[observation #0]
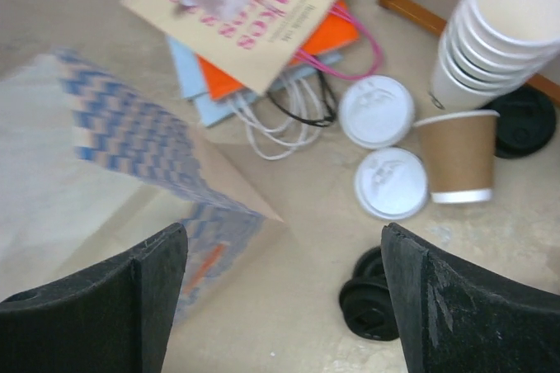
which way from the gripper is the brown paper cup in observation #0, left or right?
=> Right
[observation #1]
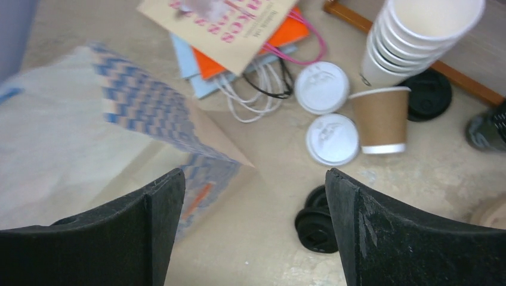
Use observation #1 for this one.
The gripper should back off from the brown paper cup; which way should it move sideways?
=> Left
